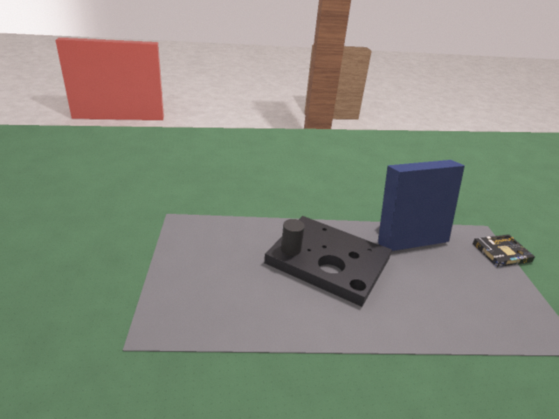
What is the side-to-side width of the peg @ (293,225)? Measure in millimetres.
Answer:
Approx. 37 mm.
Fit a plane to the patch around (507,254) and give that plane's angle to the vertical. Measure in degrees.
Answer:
Approx. 90 deg.
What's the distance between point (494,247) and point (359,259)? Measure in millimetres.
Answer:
Approx. 287 mm.
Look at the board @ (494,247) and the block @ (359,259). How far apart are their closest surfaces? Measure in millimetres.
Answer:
Approx. 192 mm.
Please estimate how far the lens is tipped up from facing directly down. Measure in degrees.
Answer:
Approx. 57 deg.
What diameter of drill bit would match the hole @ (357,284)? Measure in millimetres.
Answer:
Approx. 27 mm.
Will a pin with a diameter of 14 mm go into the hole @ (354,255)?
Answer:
Yes.
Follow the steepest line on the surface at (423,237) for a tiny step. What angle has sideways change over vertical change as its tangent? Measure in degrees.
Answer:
Approx. 11 deg.
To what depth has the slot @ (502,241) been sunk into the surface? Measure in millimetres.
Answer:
Approx. 4 mm.
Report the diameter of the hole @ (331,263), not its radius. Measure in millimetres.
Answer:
Approx. 48 mm.
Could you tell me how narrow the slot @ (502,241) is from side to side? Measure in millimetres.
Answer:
Approx. 27 mm.
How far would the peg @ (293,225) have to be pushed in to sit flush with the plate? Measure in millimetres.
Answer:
Approx. 53 mm.
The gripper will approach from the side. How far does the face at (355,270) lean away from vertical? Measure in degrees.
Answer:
Approx. 90 deg.
